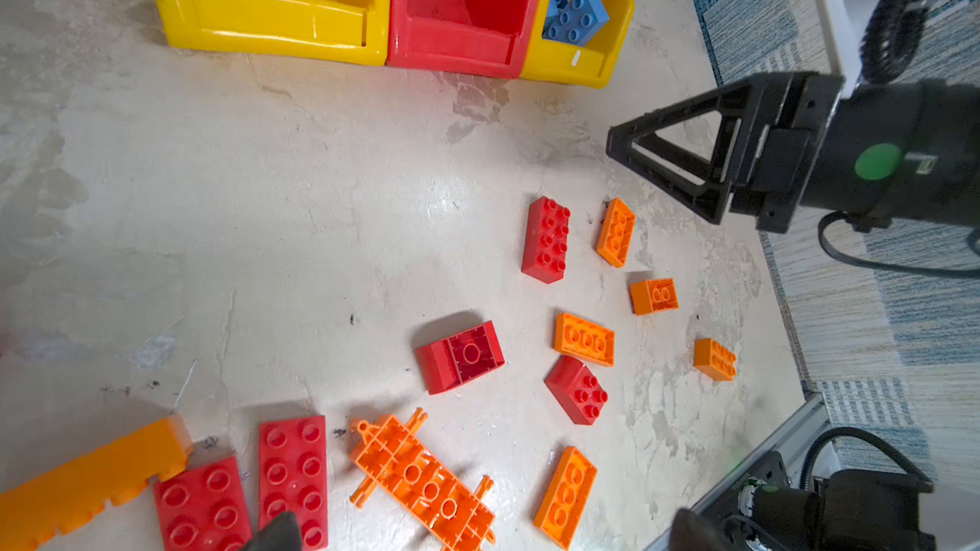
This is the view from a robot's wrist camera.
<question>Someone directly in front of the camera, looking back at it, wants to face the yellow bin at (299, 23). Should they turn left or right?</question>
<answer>right</answer>
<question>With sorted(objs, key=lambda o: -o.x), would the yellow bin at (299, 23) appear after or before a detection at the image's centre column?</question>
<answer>after</answer>
